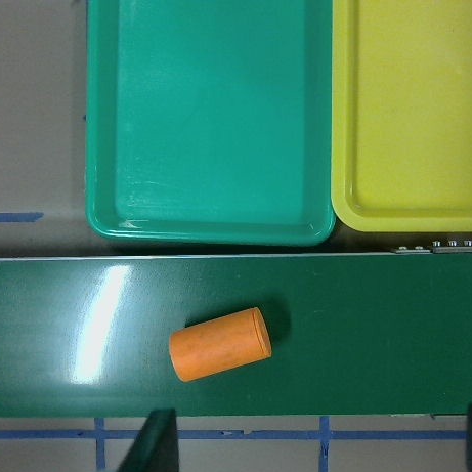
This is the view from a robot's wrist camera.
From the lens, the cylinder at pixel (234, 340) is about 42.1 centimetres away.
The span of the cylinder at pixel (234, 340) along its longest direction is 8.9 centimetres.
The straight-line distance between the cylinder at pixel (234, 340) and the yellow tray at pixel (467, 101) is 33.9 centimetres.
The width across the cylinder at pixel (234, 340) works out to 4.5 centimetres.
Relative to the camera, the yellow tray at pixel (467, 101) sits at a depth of 49.3 centimetres.
